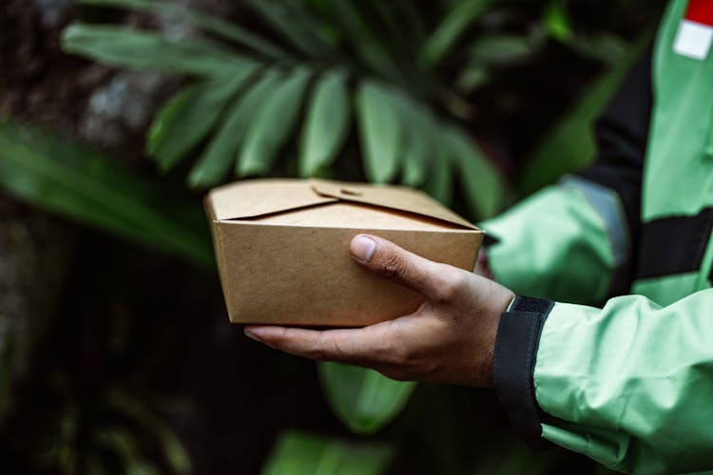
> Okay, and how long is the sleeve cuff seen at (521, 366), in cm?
9.3 centimeters
